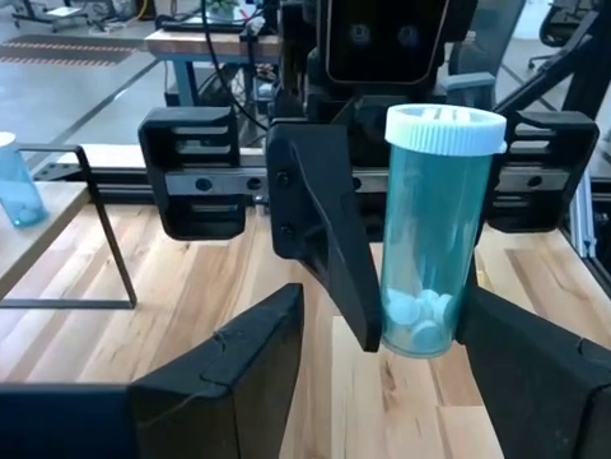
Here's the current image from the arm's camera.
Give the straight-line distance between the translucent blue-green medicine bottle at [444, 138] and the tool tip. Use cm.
4.6 cm
